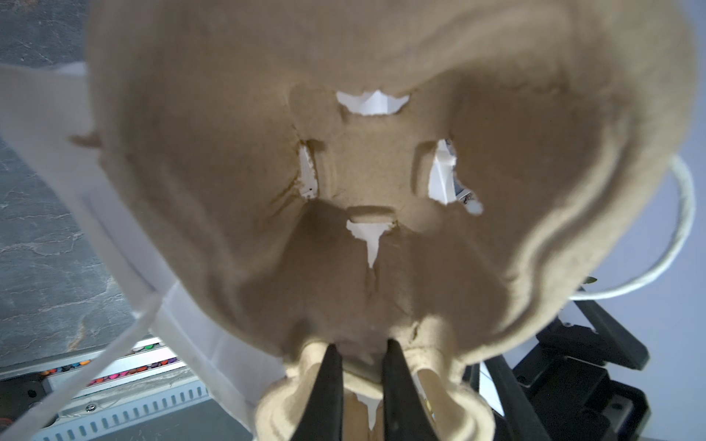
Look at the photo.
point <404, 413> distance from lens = 56 millimeters.
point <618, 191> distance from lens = 47 millimeters.
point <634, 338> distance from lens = 176 millimeters.
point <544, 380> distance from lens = 194 millimeters.
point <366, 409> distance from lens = 64 millimeters.
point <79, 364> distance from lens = 309 millimeters.
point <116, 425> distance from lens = 344 millimeters.
